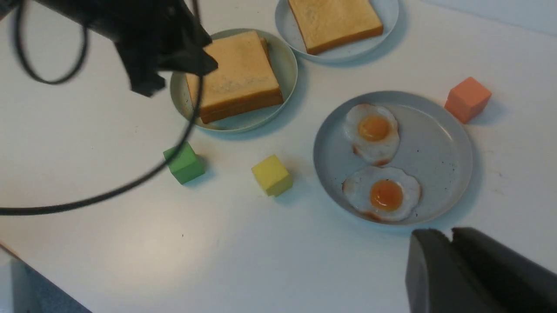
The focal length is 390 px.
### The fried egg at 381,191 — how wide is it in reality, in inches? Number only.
3.5

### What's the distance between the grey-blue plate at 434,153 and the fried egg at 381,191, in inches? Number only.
3.4

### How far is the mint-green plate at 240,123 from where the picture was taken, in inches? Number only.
21.7

